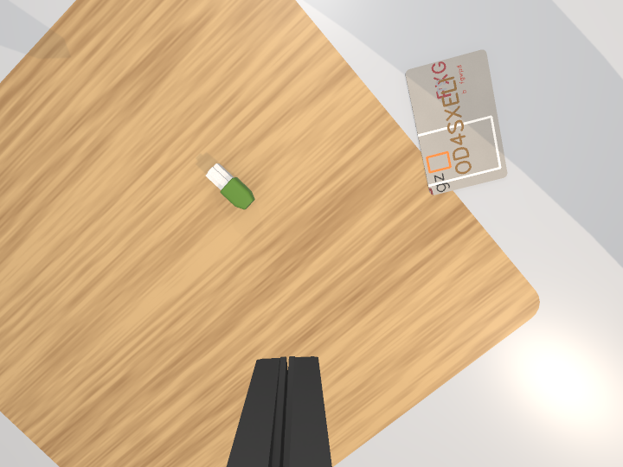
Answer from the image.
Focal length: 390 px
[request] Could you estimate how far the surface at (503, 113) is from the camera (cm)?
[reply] 26.0 centimetres
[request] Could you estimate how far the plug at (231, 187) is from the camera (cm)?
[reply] 25.9 centimetres
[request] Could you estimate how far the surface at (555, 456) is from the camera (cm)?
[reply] 30.0 centimetres
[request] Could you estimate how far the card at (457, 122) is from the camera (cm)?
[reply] 26.1 centimetres
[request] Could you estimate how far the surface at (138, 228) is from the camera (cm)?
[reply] 28.1 centimetres
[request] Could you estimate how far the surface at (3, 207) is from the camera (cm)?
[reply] 28.2 centimetres
